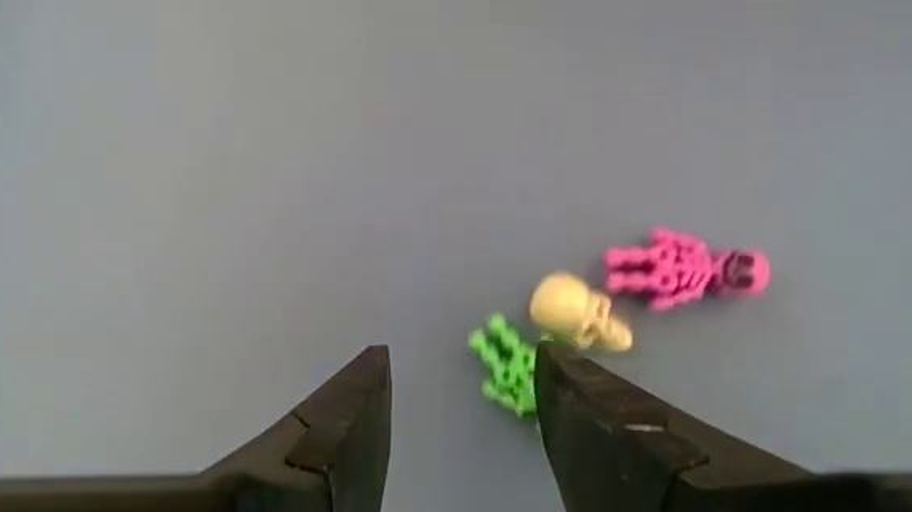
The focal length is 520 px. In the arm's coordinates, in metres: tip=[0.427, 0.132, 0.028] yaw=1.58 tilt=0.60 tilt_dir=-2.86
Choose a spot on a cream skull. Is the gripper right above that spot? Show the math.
Cream skull: at (578, 312)
Spot straight below the gripper: (466, 383)
Offset right in the picture ≈ 0.027 m
Offset up in the picture ≈ 0.016 m
Picture right, in the arm's axes = (cos(yaw), sin(yaw)) = (cos(1.58), sin(1.58)) = (-0.009, 1.000)
Picture up, in the arm's axes = (-sin(yaw), cos(yaw)) = (-1.000, -0.009)
Move = offset right · picture right + offset up · picture up = 0.027 · (-0.009, 1.000) + 0.016 · (-1.000, -0.009) = (-0.016, 0.027) m
New position = tip + move = (0.427, 0.132) + (-0.016, 0.027) = (0.411, 0.159) m
Distance to move = √((-0.016)² + 0.027²) = 0.031 m
Lined up (within 0.02 m)? 0.031 ≥ 0.02, so no
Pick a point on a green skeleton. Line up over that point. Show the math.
Green skeleton: at (506, 367)
Spot straight below the gripper: (466, 383)
Offset right in the picture ≈ 0.010 m
Offset up in the picture ≈ 0.004 m
Picture right, in the arm's axes = (cos(yaw), sin(yaw)) = (cos(1.58), sin(1.58)) = (-0.009, 1.000)
Picture up, in the arm's axes = (-sin(yaw), cos(yaw)) = (-1.000, -0.009)
Move = offset right · picture right + offset up · picture up = 0.010 · (-0.009, 1.000) + 0.004 · (-1.000, -0.009) = (-0.004, 0.010) m
New position = tip + move = (0.427, 0.132) + (-0.004, 0.010) = (0.423, 0.142) m
Distance to move = √((-0.004)² + 0.010²) = 0.011 m
Lined up before moving (within 0.02 m)? 0.011 < 0.02, so yes
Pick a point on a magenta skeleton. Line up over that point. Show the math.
Magenta skeleton: at (684, 268)
Spot straight below the gripper: (466, 383)
Offset right in the picture ≈ 0.053 m
Offset up in the picture ≈ 0.027 m
Picture right, in the arm's axes = (cos(yaw), sin(yaw)) = (cos(1.58), sin(1.58)) = (-0.009, 1.000)
Picture up, in the arm's axes = (-sin(yaw), cos(yaw)) = (-1.000, -0.009)
Move = offset right · picture right + offset up · picture up = 0.053 · (-0.009, 1.000) + 0.027 · (-1.000, -0.009) = (-0.027, 0.053) m
New position = tip + move = (0.427, 0.132) + (-0.027, 0.053) = (0.400, 0.185) m
Distance to move = √((-0.027)² + 0.053²) = 0.059 m
Lined up before moving (within 0.02 m)? 0.059 ≥ 0.02, so no
